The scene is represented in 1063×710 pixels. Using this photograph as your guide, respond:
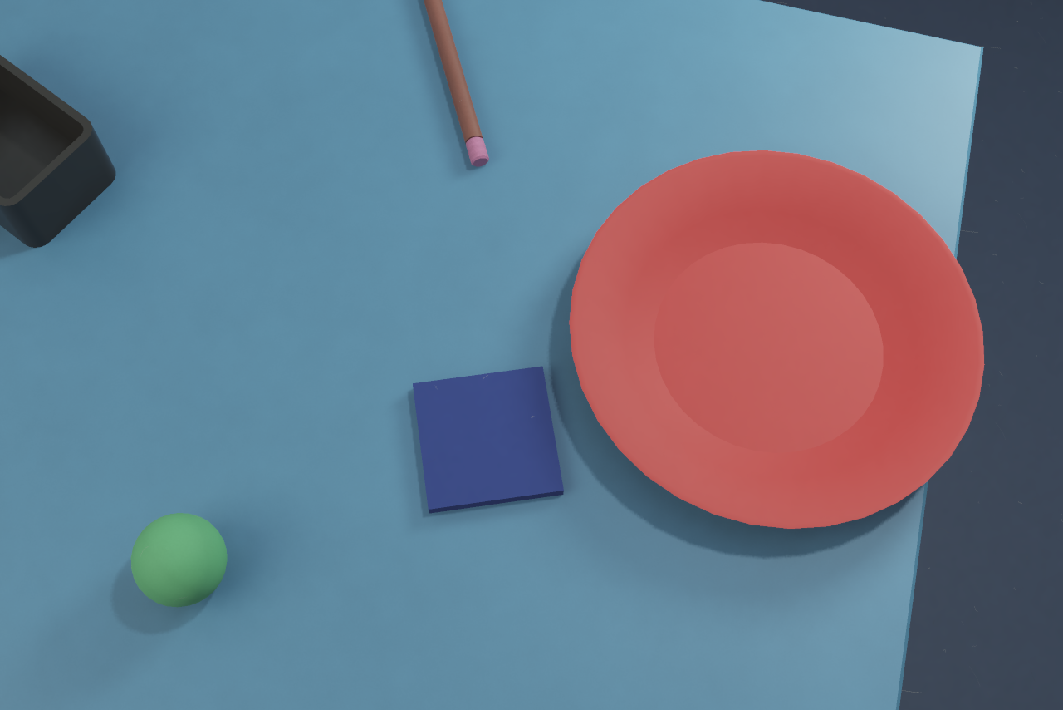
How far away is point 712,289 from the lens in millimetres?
665

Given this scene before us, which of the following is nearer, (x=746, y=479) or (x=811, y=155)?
(x=746, y=479)

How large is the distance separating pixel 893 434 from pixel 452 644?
239 millimetres

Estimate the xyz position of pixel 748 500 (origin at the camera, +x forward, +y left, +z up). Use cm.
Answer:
(60.4, -10.3, -6.9)

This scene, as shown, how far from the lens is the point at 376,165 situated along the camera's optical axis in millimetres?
696

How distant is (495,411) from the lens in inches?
24.88

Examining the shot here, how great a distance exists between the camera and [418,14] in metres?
0.737

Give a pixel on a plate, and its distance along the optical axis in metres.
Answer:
(776, 339), 0.654 metres

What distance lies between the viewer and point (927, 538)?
1.357 m

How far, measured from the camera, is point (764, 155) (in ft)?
2.212

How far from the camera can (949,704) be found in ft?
4.227

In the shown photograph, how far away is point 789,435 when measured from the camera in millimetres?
633

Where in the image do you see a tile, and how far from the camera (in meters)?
(487, 440), 0.626 meters

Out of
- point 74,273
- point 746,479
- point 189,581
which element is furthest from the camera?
point 74,273

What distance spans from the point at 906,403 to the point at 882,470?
0.138 ft

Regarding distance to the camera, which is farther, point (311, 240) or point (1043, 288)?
point (1043, 288)

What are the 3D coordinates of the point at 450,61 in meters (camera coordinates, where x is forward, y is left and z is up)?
(0.712, 0.045, 0.164)

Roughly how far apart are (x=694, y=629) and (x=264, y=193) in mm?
323

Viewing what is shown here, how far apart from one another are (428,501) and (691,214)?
0.207 m
